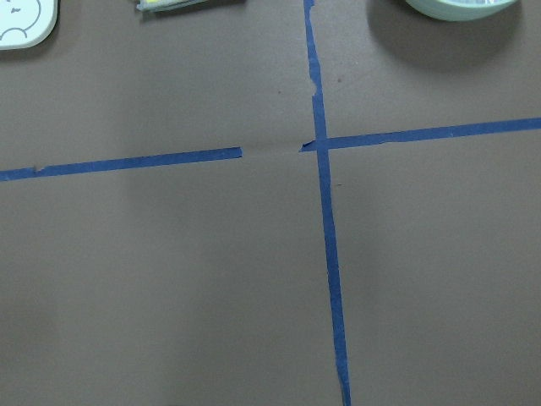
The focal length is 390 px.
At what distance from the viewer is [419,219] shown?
0.334 metres

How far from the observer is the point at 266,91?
1.171 ft

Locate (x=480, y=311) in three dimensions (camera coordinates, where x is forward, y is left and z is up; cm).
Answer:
(32.2, -17.2, -9.1)

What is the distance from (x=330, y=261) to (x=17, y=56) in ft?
1.174

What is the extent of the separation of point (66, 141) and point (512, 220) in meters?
0.403

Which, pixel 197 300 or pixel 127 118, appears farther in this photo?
pixel 127 118

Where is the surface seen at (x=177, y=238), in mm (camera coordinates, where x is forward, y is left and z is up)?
(347, 83, -33)

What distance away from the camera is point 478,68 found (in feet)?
1.132

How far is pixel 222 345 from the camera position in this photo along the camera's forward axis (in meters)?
0.334

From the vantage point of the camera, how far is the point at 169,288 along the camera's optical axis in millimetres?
343

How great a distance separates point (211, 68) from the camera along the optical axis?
0.363 m

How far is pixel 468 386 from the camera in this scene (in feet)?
1.036

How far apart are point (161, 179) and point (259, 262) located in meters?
0.116

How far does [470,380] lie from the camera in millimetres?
316

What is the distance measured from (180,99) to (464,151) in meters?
0.257

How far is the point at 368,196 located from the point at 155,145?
0.197 metres

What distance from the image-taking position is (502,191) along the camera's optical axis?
1.088 feet

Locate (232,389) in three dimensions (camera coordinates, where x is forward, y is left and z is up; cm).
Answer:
(32.9, 3.3, -15.8)

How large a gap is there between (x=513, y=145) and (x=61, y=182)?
0.404 m

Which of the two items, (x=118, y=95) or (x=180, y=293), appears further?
(x=118, y=95)

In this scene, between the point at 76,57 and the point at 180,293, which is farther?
the point at 76,57
